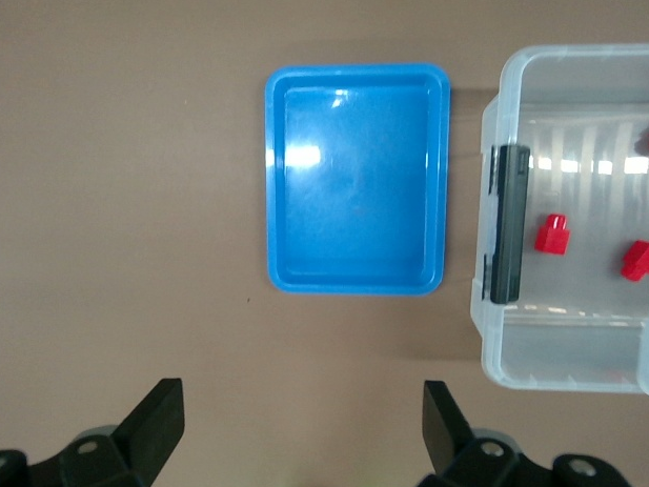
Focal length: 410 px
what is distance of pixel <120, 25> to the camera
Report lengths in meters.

The camera sees pixel <120, 25> at a depth of 0.623 meters.

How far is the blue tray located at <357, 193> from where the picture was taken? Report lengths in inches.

In camera coordinates, the blue tray located at <357, 193> has a depth of 24.8 inches.

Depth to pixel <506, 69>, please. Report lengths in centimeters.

The depth of pixel <506, 69> is 43.8 centimeters.

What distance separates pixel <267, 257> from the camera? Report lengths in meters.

Along the camera's viewing axis, pixel <267, 257> is 0.653 meters out.

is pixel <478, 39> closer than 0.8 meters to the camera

yep

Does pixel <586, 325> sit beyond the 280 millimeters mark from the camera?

yep

